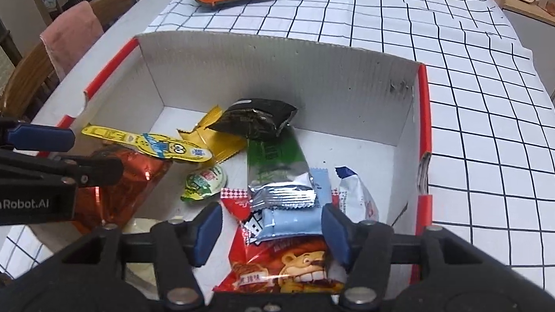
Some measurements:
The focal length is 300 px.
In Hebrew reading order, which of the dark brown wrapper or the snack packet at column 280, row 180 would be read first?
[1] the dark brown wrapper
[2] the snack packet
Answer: 2
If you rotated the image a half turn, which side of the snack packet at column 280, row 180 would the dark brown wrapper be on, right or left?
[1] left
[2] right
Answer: 2
